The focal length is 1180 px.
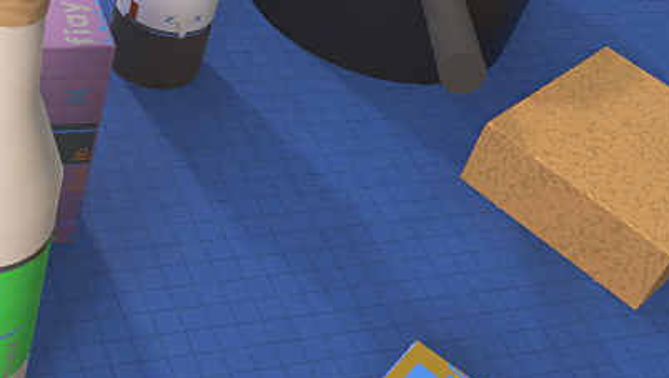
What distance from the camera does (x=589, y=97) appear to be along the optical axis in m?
0.74

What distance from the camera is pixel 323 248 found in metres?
0.65

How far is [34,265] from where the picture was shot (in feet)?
1.44

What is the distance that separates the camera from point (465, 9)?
0.60 m

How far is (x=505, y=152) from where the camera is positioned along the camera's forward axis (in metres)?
0.69

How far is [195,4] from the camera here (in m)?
0.67

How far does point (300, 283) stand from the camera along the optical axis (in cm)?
62.2
